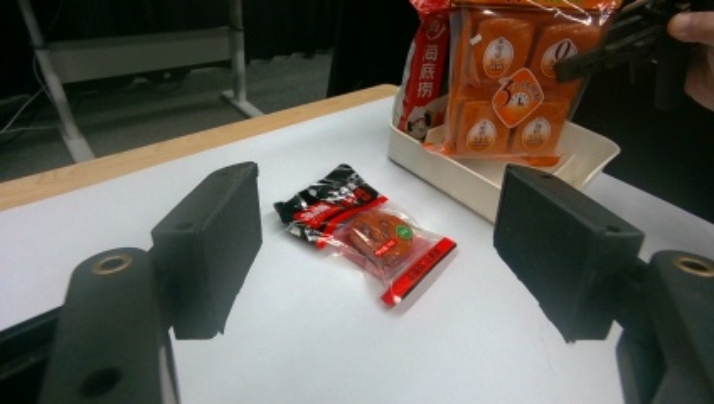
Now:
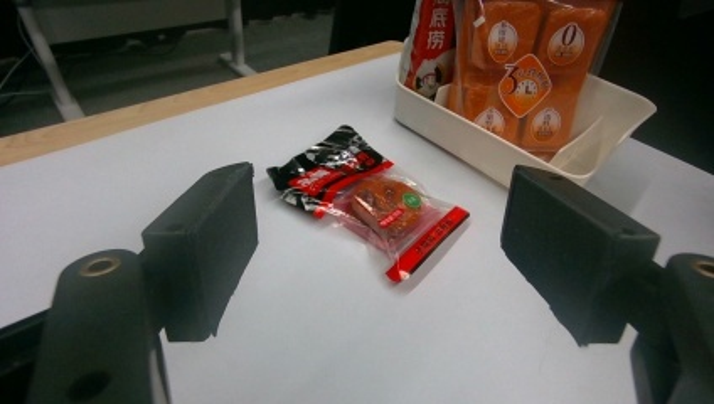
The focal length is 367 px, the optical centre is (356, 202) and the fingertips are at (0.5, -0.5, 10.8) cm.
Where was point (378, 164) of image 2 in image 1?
[373, 199]
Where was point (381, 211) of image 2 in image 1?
[376, 241]
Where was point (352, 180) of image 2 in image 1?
[351, 214]
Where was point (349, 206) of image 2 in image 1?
[348, 237]
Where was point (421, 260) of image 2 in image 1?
[413, 285]
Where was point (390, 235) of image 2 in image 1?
[385, 263]
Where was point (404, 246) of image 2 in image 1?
[398, 273]
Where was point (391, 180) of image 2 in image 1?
[385, 214]
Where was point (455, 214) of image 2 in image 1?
[443, 244]
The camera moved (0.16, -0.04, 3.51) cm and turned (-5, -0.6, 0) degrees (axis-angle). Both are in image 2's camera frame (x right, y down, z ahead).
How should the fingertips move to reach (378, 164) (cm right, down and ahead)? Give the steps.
Same point in image 1: (373, 199)
Lens distortion: small
With the camera's turn undone = (373, 199) rotated by (5, 0.6, 0) degrees = (377, 167)
Disparity in y = 167 − 164 = 3 px, too small to triangulate
Depth by eye ≈ 36.2 cm
Right of the camera = (x − centre x) × depth ÷ focal length = (378 − 356) × 36.2 ÷ 367 = 2.2 cm
Down from the camera = (y − centre y) × depth ÷ focal length = (164 − 202) × 36.2 ÷ 367 = -3.7 cm
From the fingertips = (right, down, depth) − fingertips = (2.2, -3.7, 36.2) − (0.5, -0.5, 10.8) = (1.7, -3.2, 25.4) cm
Between the fingers? no
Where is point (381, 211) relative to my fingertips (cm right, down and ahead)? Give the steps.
Same point in image 1: (376, 241)
Lens distortion: small
With the camera's turn undone = (376, 241) rotated by (5, 0.6, 0) degrees = (380, 209)
Disparity in y = 209 − 211 = -2 px, too small to triangulate
Depth by eye ≈ 29.5 cm
Right of the camera = (x − centre x) × depth ÷ focal length = (381 − 356) × 29.5 ÷ 367 = 2.0 cm
Down from the camera = (y − centre y) × depth ÷ focal length = (211 − 202) × 29.5 ÷ 367 = 0.7 cm
From the fingertips = (right, down, depth) − fingertips = (2.0, 0.7, 29.5) − (0.5, -0.5, 10.8) = (1.5, 1.2, 18.7) cm
Between the fingers? no
